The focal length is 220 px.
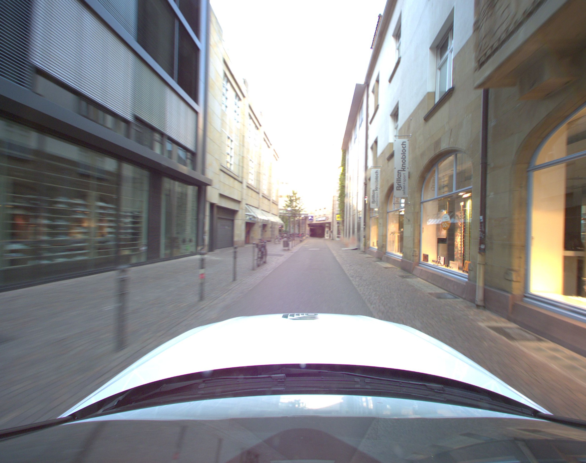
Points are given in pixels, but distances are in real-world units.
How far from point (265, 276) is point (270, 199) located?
888 inches

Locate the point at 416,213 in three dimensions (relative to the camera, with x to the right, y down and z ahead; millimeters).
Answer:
(4176, -595, 7691)

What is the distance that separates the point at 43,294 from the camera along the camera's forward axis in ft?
15.3

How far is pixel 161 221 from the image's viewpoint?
9313 mm

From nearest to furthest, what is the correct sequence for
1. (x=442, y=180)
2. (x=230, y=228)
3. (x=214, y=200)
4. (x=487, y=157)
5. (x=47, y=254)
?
1. (x=487, y=157)
2. (x=47, y=254)
3. (x=442, y=180)
4. (x=214, y=200)
5. (x=230, y=228)

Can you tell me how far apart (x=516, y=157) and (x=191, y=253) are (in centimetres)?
1249

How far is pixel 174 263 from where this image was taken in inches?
359

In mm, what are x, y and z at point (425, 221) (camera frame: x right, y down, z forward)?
(4477, -312, 7643)

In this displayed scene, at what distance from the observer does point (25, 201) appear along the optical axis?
10.3 meters

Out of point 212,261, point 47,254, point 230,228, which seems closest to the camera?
point 47,254

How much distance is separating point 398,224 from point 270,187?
20.5 metres

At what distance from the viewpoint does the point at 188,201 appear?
12.0 metres

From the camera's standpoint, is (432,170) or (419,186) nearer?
(432,170)

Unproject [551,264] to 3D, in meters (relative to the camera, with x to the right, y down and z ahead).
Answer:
(4.31, 0.58, 3.72)

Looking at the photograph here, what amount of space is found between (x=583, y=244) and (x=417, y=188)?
4.51 meters

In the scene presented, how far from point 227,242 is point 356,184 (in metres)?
12.3

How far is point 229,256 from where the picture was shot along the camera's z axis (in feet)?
40.1

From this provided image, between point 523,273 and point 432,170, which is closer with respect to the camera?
point 523,273

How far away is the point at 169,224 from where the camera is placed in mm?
12305

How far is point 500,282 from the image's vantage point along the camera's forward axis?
12.9ft

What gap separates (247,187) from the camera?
66.4 ft

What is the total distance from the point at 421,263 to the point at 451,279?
6.46ft

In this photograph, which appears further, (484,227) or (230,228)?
(230,228)
